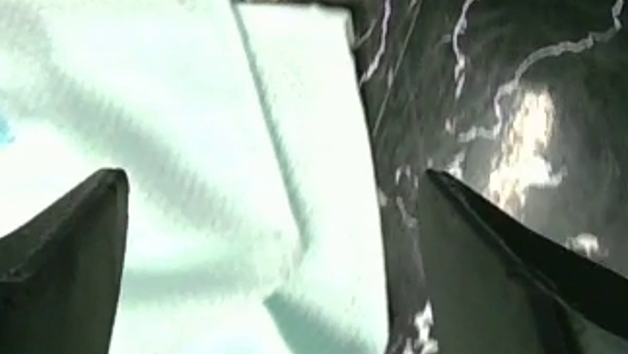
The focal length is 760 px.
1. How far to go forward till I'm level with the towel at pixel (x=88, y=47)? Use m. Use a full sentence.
Projected onto the approach axis, the distance from the fingertips to the towel at pixel (x=88, y=47) comes to 0.118 m.
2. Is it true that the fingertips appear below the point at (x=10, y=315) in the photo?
No.
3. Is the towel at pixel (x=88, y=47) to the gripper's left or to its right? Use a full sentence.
From the hand's current position, the towel at pixel (x=88, y=47) is to the left.
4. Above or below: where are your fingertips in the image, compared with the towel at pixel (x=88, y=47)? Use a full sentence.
The fingertips appear below the towel at pixel (x=88, y=47) in the image.
